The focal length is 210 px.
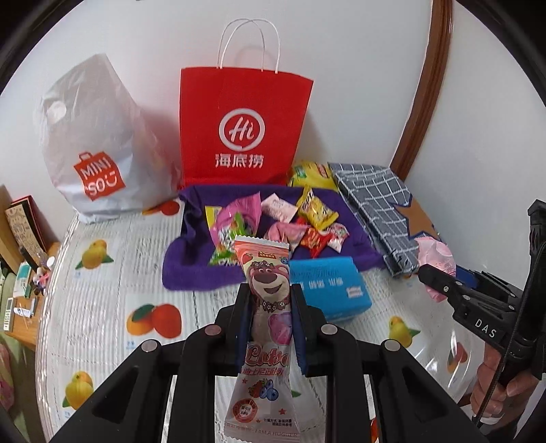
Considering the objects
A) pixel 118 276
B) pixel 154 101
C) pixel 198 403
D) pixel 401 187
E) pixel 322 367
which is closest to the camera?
pixel 198 403

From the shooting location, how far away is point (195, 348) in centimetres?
6.2

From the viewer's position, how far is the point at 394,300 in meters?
0.323

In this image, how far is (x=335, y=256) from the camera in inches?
14.37

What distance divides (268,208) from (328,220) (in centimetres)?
12.2

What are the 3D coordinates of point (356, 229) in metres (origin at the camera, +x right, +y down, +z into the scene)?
(0.173, -0.015, 0.392)

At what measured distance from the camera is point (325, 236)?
357 mm

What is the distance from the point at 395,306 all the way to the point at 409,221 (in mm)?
270

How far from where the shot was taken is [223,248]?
0.279m

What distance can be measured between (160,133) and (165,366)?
490 millimetres

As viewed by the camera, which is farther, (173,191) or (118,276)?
(173,191)

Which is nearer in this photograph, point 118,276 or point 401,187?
point 118,276

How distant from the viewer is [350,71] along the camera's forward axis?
38.7 centimetres

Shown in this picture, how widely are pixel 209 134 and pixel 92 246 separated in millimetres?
304

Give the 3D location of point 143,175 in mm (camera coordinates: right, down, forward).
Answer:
(-225, -109, 315)

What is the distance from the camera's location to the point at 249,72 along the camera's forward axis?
0.264 metres

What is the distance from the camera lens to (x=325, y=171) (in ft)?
1.713
